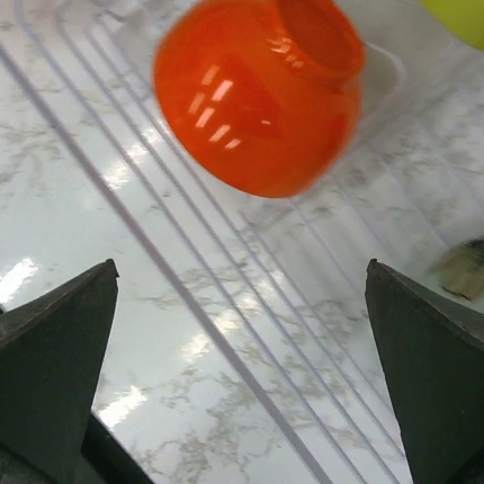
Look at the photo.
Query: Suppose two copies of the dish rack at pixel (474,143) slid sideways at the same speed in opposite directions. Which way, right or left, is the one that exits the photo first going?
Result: Right
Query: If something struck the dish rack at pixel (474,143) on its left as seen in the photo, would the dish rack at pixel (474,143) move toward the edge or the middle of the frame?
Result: The edge
